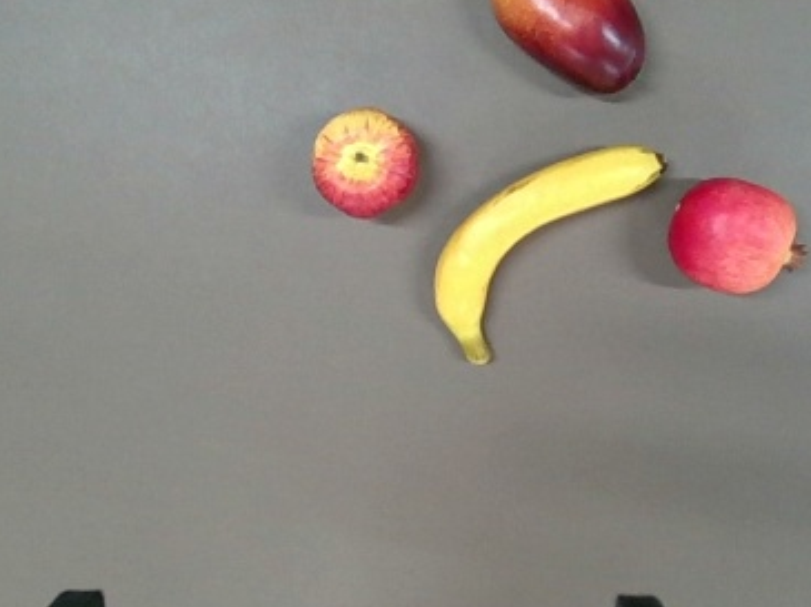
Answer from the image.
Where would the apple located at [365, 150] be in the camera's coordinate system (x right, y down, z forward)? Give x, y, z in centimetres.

-3.1, -10.5, 55.4

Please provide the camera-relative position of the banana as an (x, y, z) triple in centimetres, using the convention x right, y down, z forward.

12.4, -9.1, 57.0

